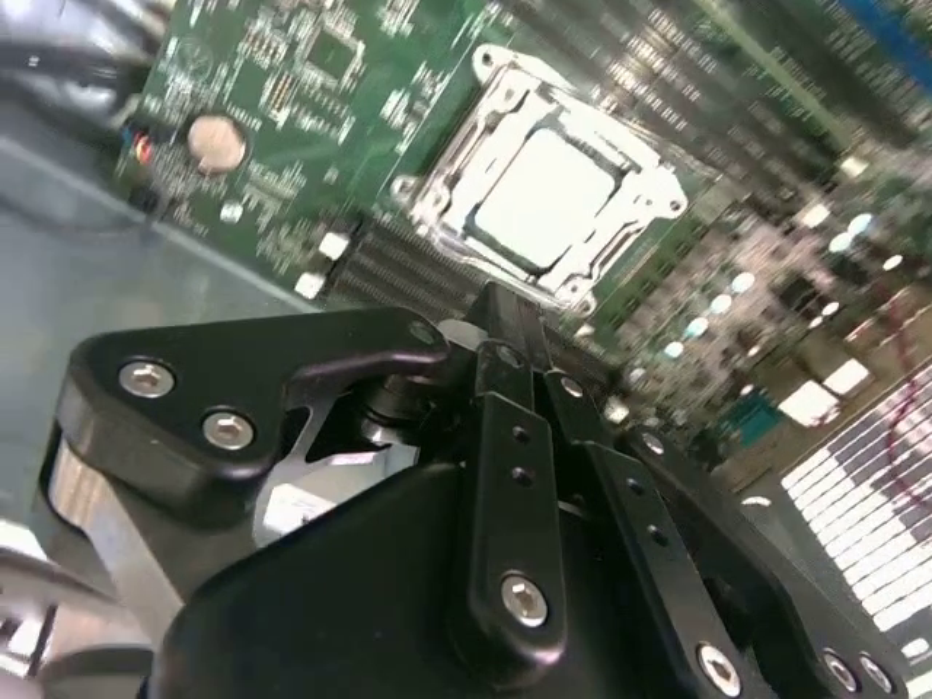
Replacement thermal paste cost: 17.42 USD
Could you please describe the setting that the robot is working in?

Inside an open computer chassis

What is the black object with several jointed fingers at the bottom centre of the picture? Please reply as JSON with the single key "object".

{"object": "robotic hand"}

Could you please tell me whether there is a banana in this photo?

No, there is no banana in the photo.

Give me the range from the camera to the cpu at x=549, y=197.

~22.5 cm

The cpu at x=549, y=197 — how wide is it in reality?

~4.1 cm

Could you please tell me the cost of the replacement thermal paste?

The replacement thermal paste costs 17.42 USD.

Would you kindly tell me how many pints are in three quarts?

Six pints

